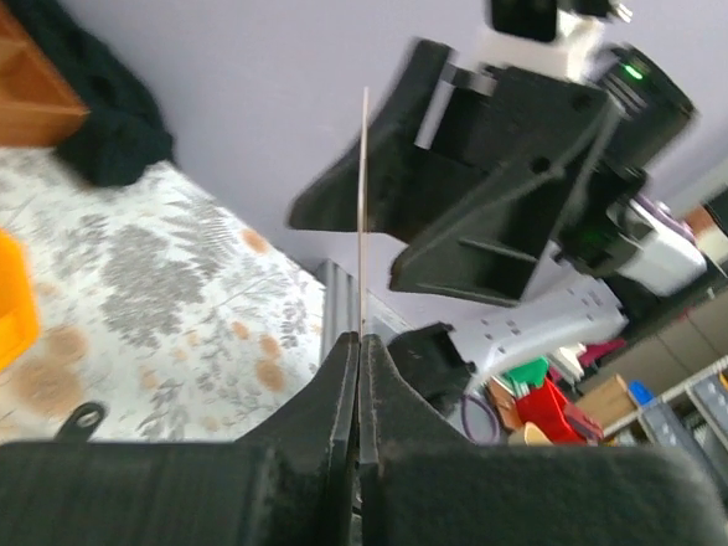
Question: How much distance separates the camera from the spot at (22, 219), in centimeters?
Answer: About 44.0 centimeters.

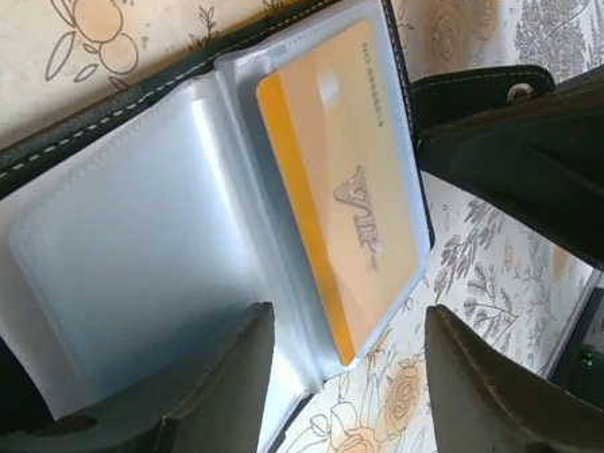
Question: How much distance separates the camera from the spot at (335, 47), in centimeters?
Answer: About 15.3 centimeters.

